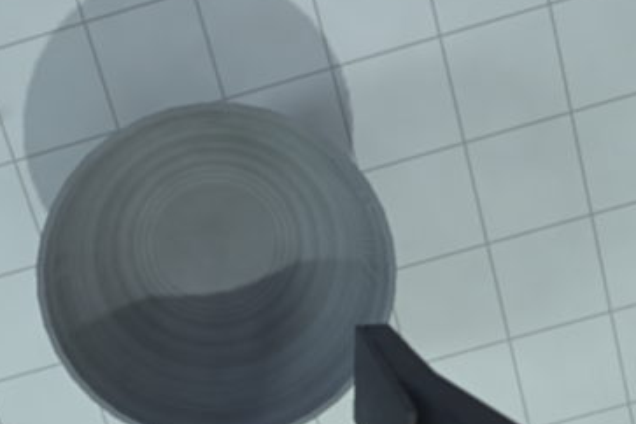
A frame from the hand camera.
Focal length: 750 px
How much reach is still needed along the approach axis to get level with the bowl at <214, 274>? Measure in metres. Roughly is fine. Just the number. 0.19
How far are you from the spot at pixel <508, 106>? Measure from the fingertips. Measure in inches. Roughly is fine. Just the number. 10
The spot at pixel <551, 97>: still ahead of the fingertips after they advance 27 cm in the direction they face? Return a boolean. false
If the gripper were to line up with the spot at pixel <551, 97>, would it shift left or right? right
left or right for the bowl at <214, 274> right
